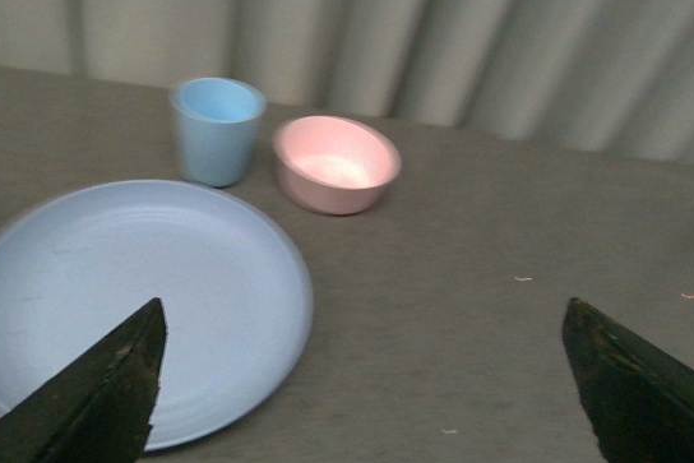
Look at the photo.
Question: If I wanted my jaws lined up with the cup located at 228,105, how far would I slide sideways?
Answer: 93 millimetres to the left to line up with the cup located at 228,105.

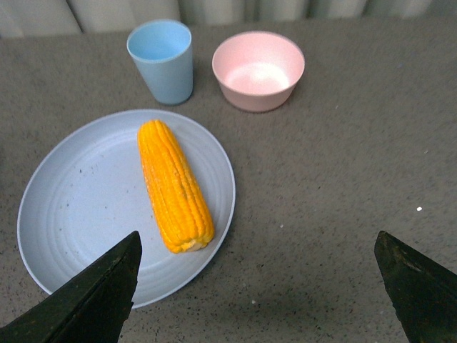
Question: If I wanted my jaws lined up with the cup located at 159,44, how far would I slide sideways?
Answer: 100 millimetres to the left to line up with the cup located at 159,44.

